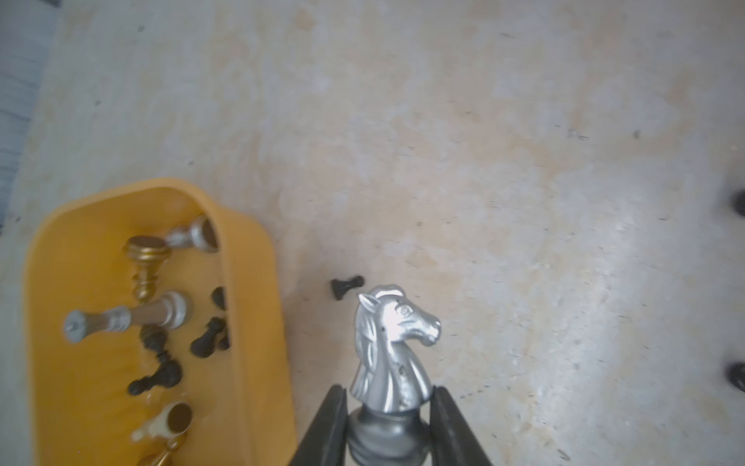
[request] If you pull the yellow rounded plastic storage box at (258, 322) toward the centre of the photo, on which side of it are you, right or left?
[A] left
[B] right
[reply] [B] right
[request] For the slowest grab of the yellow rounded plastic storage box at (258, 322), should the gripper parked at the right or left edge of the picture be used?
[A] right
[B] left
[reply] [A] right
